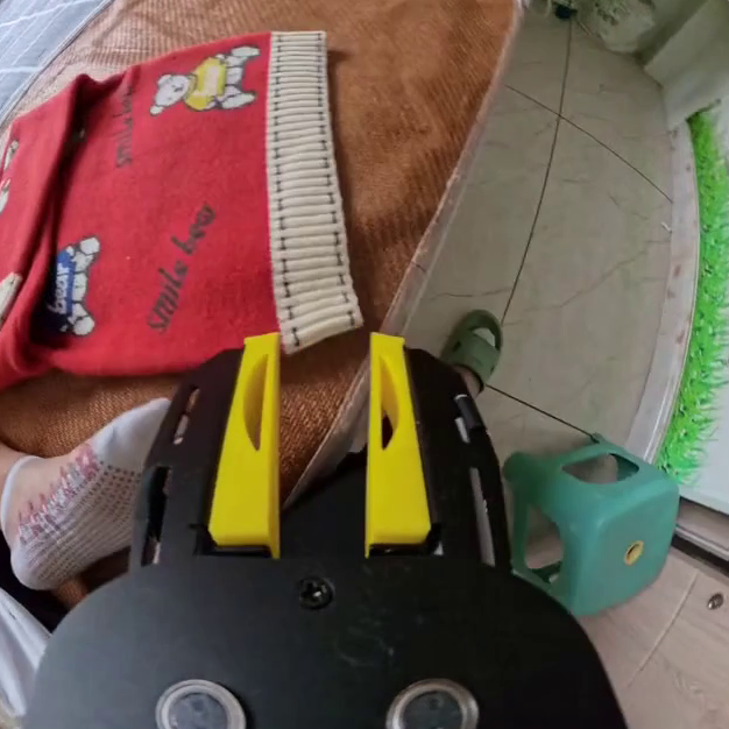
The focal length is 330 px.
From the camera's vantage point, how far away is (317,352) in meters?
0.263

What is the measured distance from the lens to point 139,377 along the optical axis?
0.827 feet

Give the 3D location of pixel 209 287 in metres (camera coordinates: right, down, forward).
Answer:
(-0.130, -0.064, 0.250)

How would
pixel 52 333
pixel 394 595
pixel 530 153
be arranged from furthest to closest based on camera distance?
pixel 530 153, pixel 52 333, pixel 394 595

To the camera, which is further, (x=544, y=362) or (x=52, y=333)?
(x=544, y=362)

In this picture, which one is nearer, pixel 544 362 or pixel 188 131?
pixel 188 131

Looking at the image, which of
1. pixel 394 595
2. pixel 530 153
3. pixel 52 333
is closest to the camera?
pixel 394 595

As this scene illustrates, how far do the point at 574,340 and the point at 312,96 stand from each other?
3.231 feet

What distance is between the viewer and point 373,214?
0.900 feet

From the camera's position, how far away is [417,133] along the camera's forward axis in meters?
0.282

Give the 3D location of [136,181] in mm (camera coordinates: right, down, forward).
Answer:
(-230, -185, 250)

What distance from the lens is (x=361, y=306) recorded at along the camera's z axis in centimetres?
27.5

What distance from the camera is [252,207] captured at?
254mm

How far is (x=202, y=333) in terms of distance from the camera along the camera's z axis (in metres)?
0.248

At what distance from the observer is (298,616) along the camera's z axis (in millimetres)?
44

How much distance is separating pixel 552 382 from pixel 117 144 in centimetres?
112.1

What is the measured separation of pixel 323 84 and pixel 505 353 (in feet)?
2.723

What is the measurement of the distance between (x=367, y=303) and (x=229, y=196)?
0.522 ft

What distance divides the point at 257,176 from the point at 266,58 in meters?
0.166

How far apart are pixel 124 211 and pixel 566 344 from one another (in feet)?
3.594

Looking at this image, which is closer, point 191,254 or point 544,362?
point 191,254

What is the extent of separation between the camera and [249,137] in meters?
0.257

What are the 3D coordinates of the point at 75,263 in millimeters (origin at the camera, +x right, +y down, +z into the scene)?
(-296, -100, 244)
